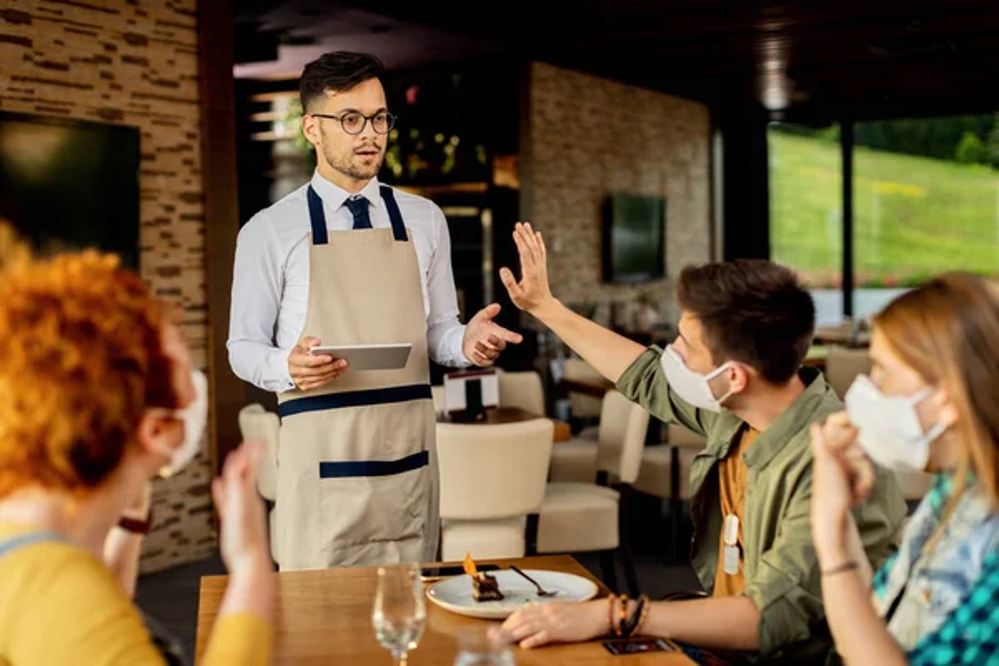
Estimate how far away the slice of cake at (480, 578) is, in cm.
207.0
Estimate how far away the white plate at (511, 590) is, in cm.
209.6
